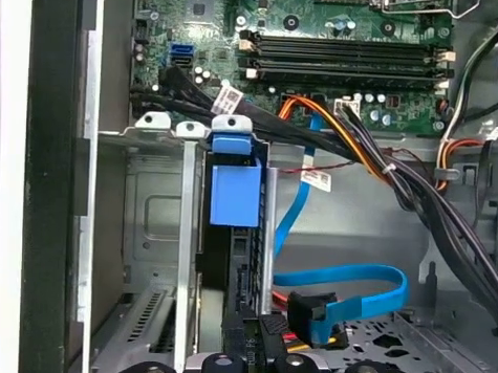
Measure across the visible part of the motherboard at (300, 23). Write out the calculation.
Physical size ≈ 24.4 cm
Edge pixels: (135, 20), (451, 27)
Size in the image = √((451 - 135)² + (27 - 20)²) = 316 px
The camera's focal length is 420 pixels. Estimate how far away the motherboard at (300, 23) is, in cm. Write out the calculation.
Depth = focal length · physical size / size in the image = 420 · 24.4 / 316 = 32.4 cm
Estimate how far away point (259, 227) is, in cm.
19.2
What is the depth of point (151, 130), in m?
0.186
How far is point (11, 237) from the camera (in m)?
0.342
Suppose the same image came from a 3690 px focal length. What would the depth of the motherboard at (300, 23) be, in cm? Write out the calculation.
Depth = focal length · physical size / size in the image = 3690 · 24.4 / 316 = 284.9 cm
